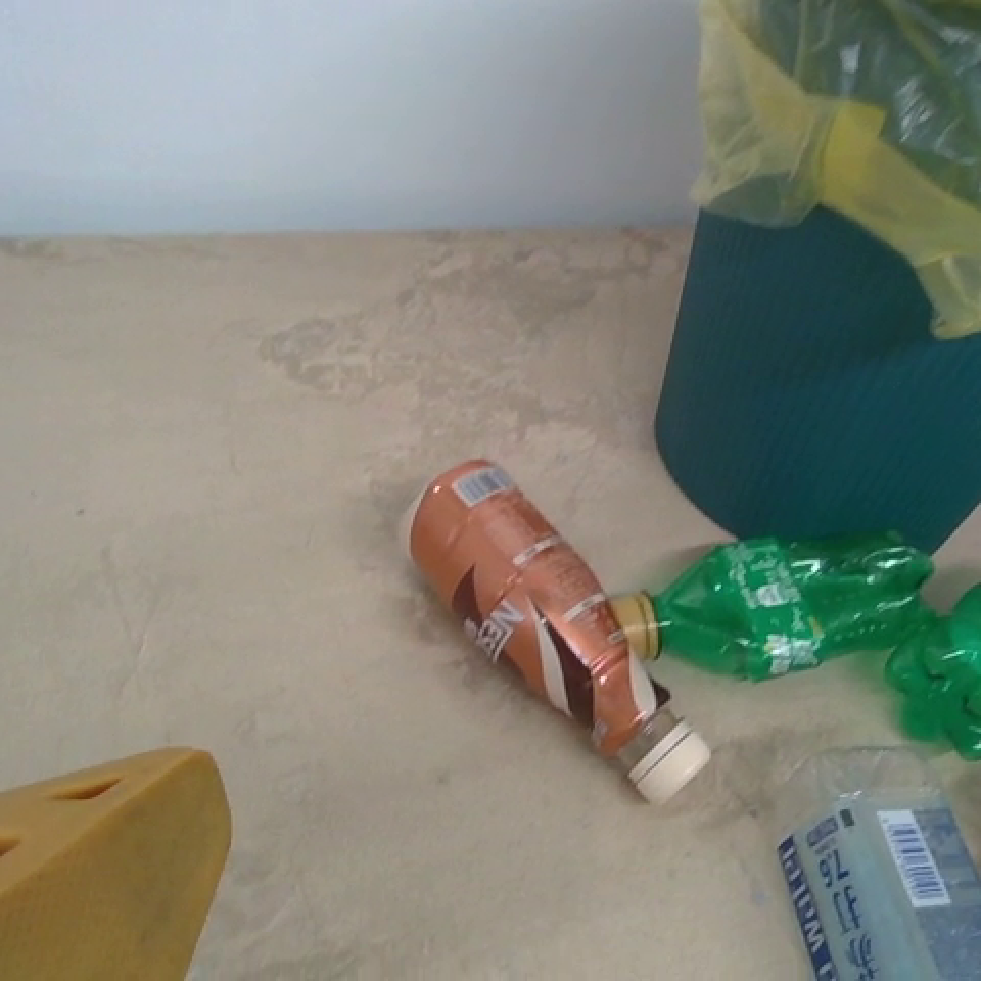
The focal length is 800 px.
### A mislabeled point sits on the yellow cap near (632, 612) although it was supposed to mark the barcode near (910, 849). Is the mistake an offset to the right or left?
left

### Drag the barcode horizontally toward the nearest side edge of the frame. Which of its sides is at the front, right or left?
right

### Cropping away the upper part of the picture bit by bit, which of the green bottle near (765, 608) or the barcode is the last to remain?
the barcode

